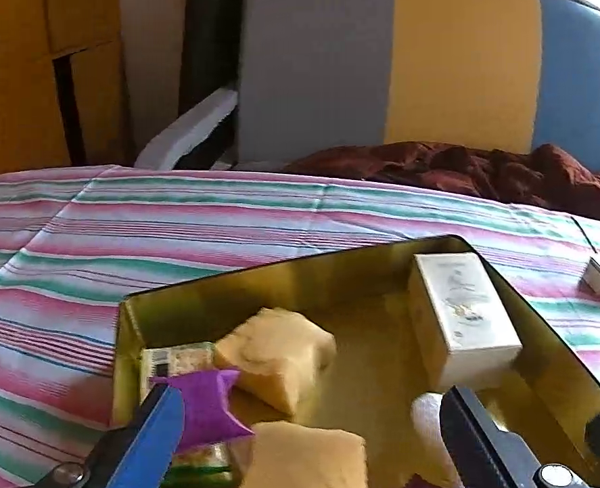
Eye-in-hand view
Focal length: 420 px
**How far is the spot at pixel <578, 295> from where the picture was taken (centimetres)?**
Approximately 35 centimetres.

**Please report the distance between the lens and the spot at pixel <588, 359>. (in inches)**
Approximately 11 inches.

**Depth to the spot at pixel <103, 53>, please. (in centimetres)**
I'd say 113 centimetres.

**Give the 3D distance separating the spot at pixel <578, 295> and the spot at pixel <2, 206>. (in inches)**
My estimate is 30 inches.

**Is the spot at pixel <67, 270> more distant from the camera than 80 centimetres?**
no

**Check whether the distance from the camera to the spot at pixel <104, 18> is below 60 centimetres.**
no

